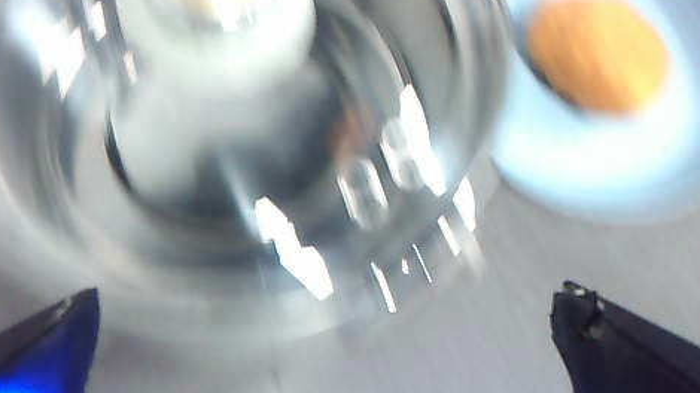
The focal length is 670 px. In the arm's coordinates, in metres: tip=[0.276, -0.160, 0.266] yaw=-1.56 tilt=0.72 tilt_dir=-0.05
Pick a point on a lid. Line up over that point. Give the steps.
Lid: pixel (216, 66)
Where the gripper would land: (308, 383)
Gap right in the picture: about -0.038 m
Gap up in the picture: about 0.105 m
Picture right, in the arm's axes = (cos(yaw), sin(yaw)) = (cos(-1.56), sin(-1.56)) = (0.011, -1.000)
Picture up, in the arm's axes = (-sin(yaw), cos(yaw)) = (1.000, 0.011)
Move = gap right * picture right + gap up * picture up = -0.038 * (0.011, -1.000) + 0.105 * (1.000, 0.011) = (0.105, 0.039) m
Goal = tip + move = (0.276, -0.160) + (0.105, 0.039) = (0.381, -0.121) m
Length of the move = sqrt(0.105^2 + 0.039^2) = 0.112 m
Lined up to begin with (within 0.02 m)? 0.112 >= 0.02, so no
